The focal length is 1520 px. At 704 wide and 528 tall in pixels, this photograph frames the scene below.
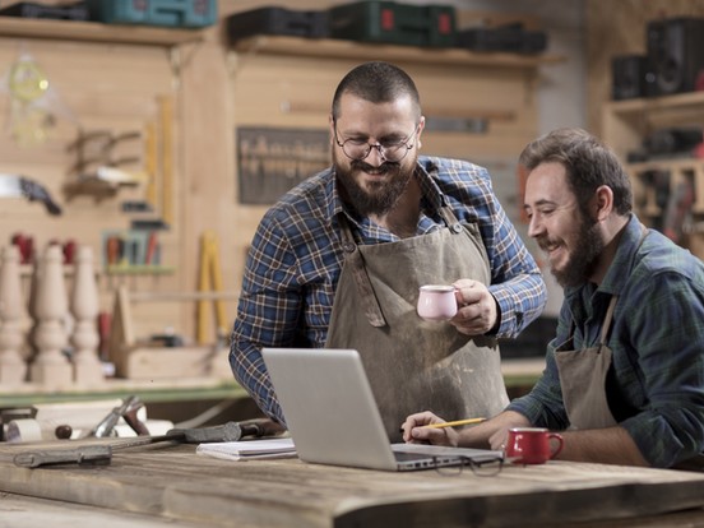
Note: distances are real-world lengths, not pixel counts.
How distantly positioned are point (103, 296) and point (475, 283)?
12.7 feet

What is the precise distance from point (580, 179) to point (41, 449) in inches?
49.1

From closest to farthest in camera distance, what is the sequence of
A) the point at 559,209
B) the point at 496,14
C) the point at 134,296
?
the point at 559,209 < the point at 134,296 < the point at 496,14

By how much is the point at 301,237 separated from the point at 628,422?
111 cm

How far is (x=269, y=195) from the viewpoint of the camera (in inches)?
293

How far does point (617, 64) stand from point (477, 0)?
84 centimetres

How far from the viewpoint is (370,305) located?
11.6 ft

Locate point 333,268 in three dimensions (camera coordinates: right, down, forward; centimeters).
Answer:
(-4, 1, 356)

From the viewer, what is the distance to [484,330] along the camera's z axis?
3514mm

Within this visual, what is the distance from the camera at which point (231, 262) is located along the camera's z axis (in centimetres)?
736

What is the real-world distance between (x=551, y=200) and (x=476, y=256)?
2.64 feet

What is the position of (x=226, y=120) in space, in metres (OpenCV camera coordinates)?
(-0.61, -0.70, 7.39)

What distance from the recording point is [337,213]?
3.55 meters

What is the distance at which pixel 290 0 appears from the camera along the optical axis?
7.56 meters

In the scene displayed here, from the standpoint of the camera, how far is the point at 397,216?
3.66 meters

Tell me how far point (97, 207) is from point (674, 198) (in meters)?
2.83

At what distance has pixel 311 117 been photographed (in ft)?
24.9

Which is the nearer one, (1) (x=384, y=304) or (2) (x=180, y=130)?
(1) (x=384, y=304)

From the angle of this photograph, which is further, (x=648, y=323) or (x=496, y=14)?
(x=496, y=14)

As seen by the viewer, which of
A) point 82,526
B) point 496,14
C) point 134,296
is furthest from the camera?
point 496,14

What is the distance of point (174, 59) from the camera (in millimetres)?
7232

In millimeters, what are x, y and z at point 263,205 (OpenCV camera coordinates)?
(-435, -285, 7456)

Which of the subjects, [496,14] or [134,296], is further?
[496,14]
